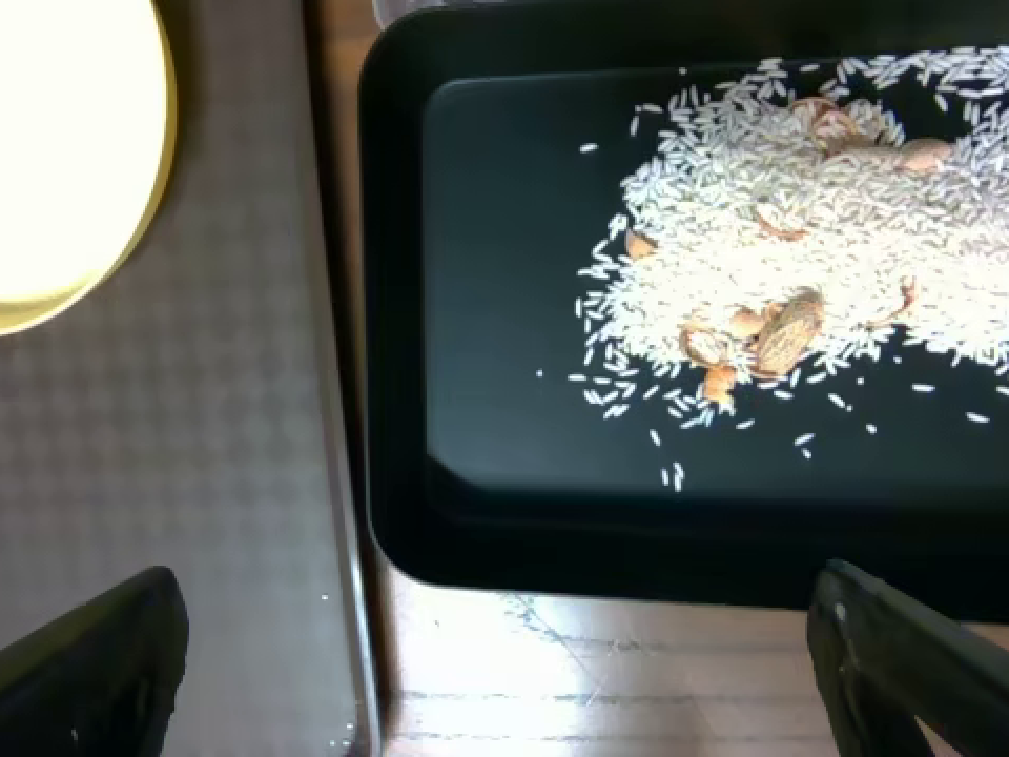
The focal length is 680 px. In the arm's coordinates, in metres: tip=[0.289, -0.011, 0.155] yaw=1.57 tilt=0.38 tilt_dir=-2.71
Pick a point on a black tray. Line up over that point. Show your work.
Black tray: at (986, 514)
Going straight down, the gripper lands at: (557, 431)
Gap right in the picture ≈ 0.149 m
Gap up in the picture ≈ -0.024 m
Picture right, in the arm's axes = (cos(yaw), sin(yaw)) = (cos(1.57), sin(1.57)) = (0.001, 1.000)
Picture up, in the arm's axes = (-sin(yaw), cos(yaw)) = (-1.000, 0.001)
Move = gap right × picture right + gap up × picture up = 0.149 × (0.001, 1.000) + (-0.024) × (-1.000, 0.001) = (0.024, 0.149) m
Target = tip + move = (0.289, -0.011) + (0.024, 0.149) = (0.313, 0.138) m
Length of the move = √(0.024² + 0.149²) = 0.151 m
Lined up to begin with (within 0.02 m)? 0.151 ≥ 0.02, so no
